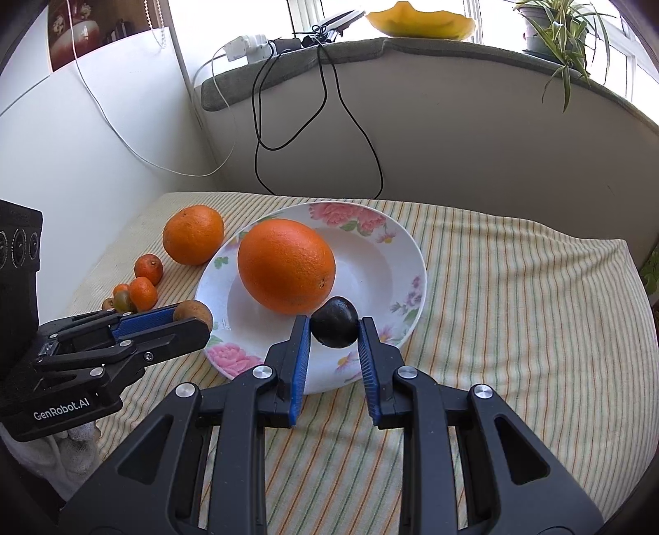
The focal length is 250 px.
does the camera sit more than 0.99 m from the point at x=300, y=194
nope

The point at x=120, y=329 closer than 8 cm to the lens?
nope

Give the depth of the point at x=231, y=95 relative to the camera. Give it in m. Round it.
The z-distance from the camera to the point at x=231, y=95 is 0.41 m.

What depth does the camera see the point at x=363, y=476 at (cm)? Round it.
The point at x=363, y=476 sits 10 cm from the camera.

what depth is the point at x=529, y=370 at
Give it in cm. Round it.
The point at x=529, y=370 is at a depth of 12 cm.

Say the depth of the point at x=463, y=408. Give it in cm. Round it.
Along the camera's viewing axis, the point at x=463, y=408 is 6 cm out.

